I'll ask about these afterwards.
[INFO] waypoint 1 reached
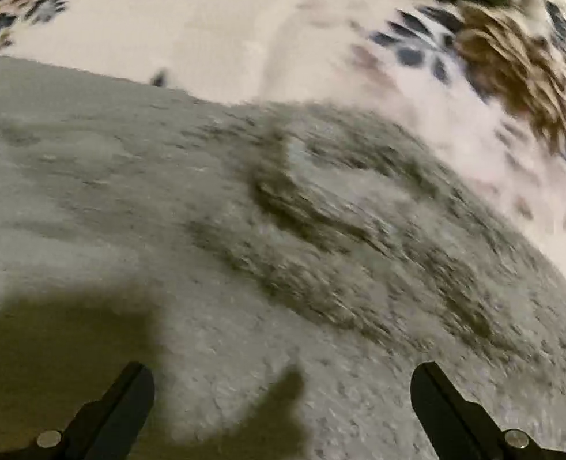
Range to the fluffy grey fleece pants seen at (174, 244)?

Approx. 18 centimeters

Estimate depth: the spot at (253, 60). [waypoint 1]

Approx. 20 centimeters

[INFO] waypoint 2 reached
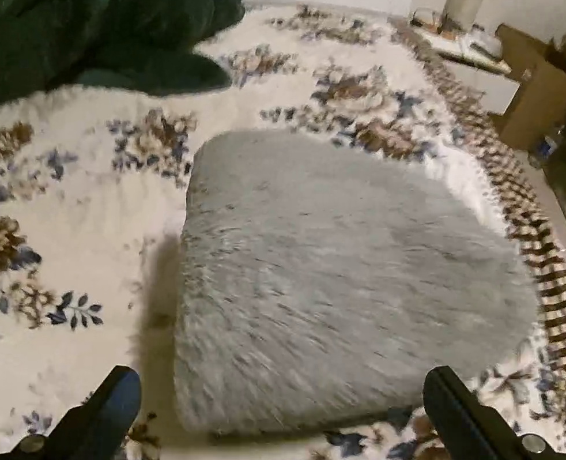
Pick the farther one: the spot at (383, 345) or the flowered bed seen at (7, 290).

The flowered bed seen at (7, 290)

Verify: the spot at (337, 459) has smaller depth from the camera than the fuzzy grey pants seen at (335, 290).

Nope

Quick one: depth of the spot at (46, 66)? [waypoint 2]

Approx. 65 centimeters

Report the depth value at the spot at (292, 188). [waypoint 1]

Approx. 19 centimeters

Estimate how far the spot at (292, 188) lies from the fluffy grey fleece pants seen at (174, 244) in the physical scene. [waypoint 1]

Approx. 7 centimeters

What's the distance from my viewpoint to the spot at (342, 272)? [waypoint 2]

Approx. 22 centimeters

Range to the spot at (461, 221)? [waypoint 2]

Approx. 28 centimeters

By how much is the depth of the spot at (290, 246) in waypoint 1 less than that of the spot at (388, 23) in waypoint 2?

102 centimeters

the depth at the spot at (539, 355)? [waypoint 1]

Approx. 19 centimeters

